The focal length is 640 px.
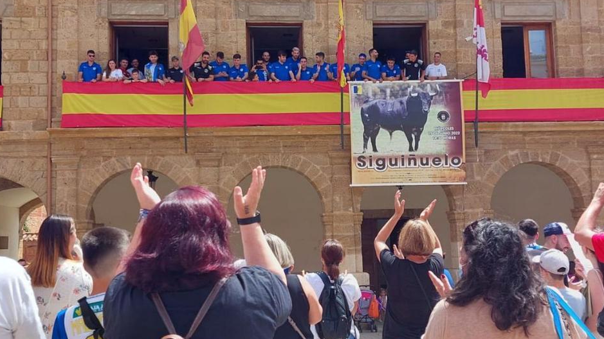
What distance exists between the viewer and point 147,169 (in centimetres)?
1227

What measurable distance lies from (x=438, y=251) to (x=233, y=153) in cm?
864

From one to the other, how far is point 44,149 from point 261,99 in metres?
4.23

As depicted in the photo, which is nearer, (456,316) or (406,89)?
(456,316)

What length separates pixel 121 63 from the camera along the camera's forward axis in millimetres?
12286

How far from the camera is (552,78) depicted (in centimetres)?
1290

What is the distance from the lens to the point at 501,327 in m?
2.27

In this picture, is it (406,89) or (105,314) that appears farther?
(406,89)

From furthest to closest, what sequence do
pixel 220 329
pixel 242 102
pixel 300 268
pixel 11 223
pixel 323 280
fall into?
pixel 11 223 → pixel 300 268 → pixel 242 102 → pixel 323 280 → pixel 220 329

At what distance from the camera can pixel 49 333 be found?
3.46 metres

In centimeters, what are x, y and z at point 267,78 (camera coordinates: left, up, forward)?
(68, 178, 1256)

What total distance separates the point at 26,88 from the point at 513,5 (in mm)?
9897

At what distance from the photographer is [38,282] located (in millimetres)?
3549

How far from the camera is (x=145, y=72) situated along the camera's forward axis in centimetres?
1242

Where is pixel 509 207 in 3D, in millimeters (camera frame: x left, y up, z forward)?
(-4891, -888, 15248)

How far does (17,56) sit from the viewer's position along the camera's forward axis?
12307mm

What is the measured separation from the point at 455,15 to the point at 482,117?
229 cm

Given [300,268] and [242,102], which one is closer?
[242,102]

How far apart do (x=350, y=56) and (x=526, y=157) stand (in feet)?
13.3

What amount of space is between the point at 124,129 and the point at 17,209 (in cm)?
791

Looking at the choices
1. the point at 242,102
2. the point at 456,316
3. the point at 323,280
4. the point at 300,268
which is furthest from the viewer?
the point at 300,268

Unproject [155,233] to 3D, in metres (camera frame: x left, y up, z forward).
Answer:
(0.43, -0.19, 1.90)

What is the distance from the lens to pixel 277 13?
1298cm
